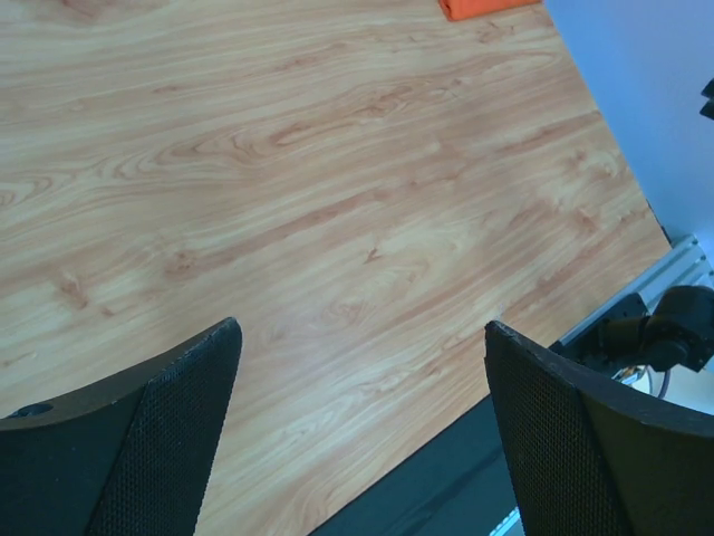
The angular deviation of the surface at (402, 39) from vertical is 90°.
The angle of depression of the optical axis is 64°.
